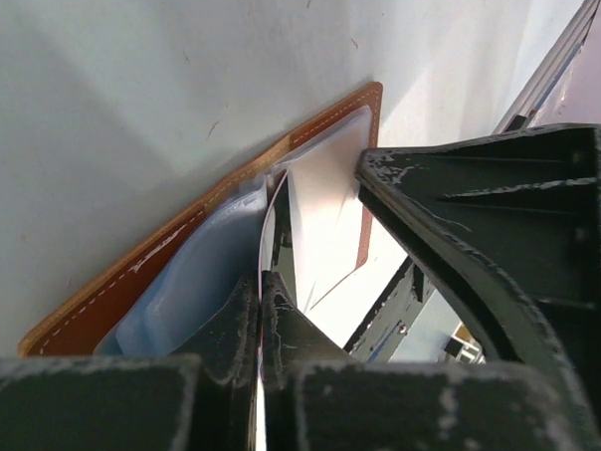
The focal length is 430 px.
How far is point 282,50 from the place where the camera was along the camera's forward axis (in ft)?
0.415

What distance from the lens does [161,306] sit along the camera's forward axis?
121 millimetres

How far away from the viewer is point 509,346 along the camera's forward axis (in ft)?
0.440

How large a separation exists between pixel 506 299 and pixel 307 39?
97 millimetres

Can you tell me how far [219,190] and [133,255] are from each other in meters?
0.032

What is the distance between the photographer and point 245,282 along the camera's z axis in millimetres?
124

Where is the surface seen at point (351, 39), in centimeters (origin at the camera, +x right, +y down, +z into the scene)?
(1.8, -6.6, 15.3)

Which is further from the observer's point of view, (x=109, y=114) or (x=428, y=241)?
(x=428, y=241)

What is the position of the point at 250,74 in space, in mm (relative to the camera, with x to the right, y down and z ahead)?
(-14, -43, 120)

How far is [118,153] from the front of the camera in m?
0.096

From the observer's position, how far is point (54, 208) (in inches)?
3.49

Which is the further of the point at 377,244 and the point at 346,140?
the point at 377,244

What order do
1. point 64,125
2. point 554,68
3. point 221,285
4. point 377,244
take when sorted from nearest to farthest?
point 64,125 < point 221,285 < point 377,244 < point 554,68

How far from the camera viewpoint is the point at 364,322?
323mm

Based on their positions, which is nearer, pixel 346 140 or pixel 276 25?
pixel 276 25

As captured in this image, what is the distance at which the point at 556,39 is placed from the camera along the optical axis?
43.4 centimetres

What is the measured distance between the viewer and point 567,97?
624 millimetres

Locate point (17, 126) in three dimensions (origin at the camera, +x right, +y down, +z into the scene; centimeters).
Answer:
(-5.3, -1.9, 7.6)

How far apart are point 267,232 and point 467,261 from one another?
0.066m

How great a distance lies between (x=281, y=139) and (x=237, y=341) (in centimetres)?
7.9

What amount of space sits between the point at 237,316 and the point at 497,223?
0.098 meters

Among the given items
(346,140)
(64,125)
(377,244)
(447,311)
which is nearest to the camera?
(64,125)

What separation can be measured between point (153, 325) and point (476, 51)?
24.5cm
